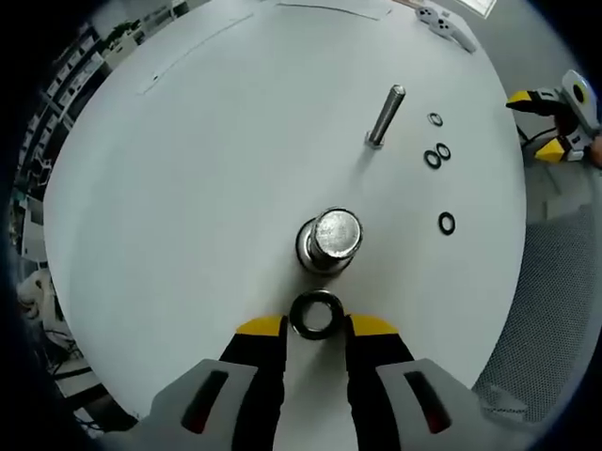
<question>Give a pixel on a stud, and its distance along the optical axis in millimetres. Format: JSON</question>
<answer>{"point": [331, 238], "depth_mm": 68}</answer>
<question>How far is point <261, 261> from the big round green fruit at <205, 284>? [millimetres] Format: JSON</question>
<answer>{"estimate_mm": null}</answer>
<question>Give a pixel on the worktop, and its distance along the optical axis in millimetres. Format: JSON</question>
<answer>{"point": [188, 188], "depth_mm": 144}</answer>
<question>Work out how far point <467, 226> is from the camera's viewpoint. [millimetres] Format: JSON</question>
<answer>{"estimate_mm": 138}</answer>
